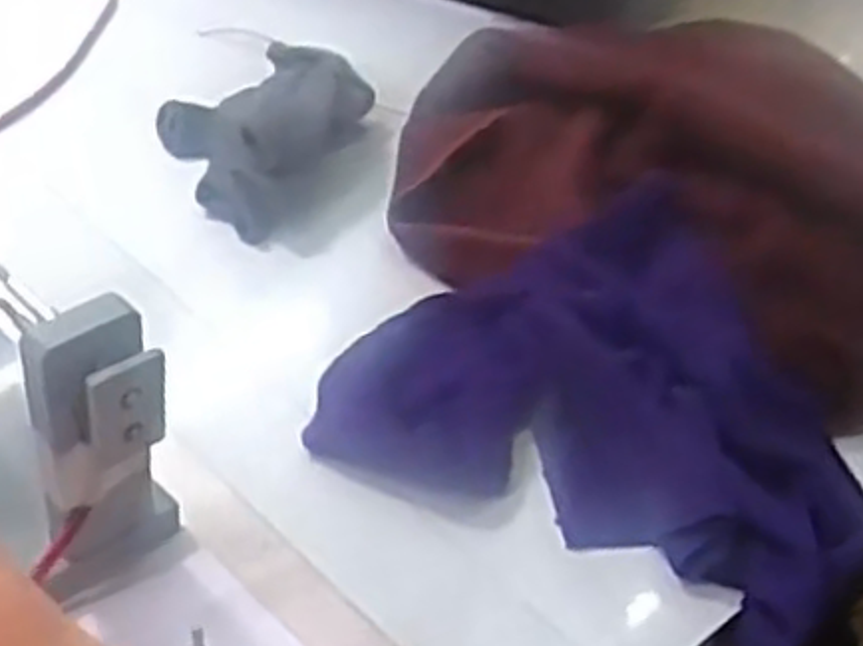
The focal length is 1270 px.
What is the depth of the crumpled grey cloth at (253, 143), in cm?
60.5
